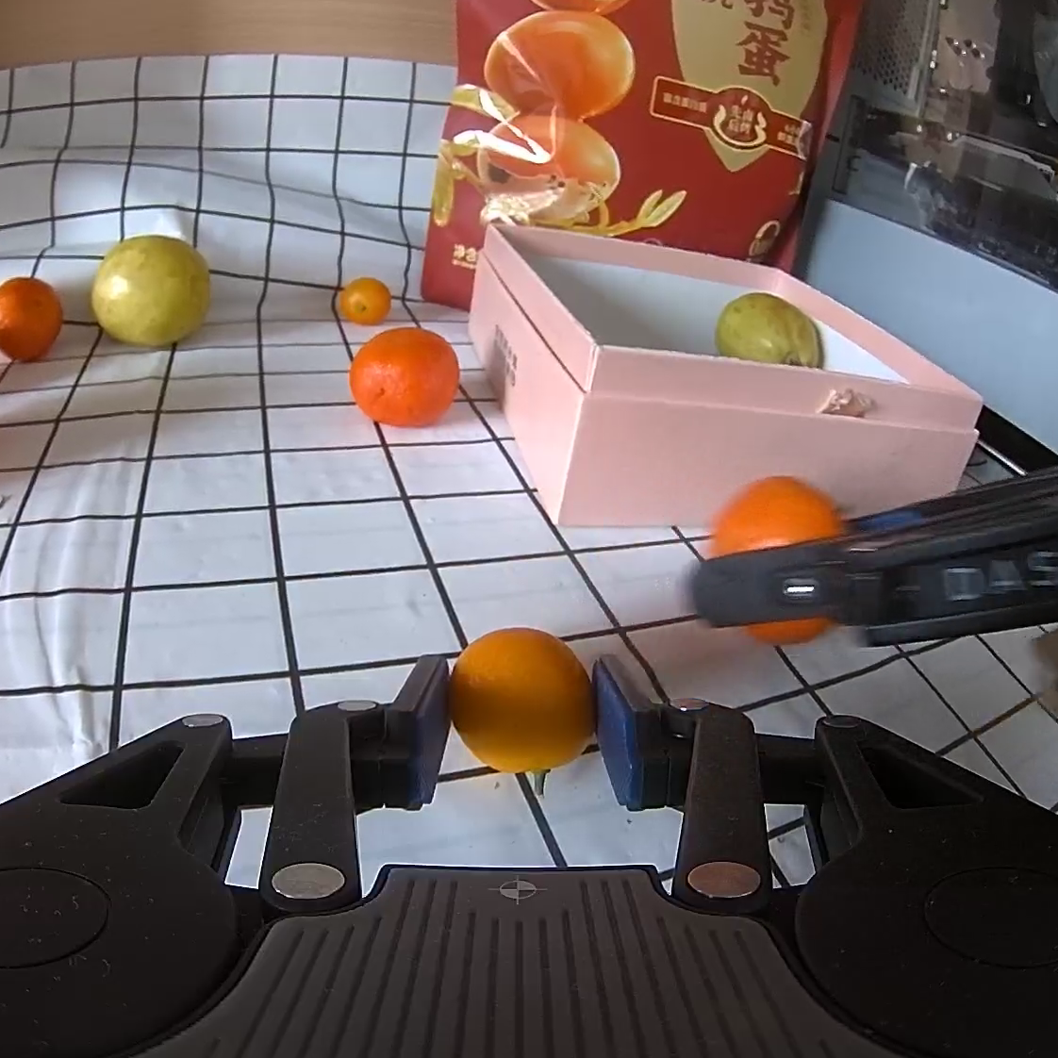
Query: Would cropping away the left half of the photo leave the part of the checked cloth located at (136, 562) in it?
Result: no
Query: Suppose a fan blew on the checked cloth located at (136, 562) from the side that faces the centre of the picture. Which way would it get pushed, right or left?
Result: left
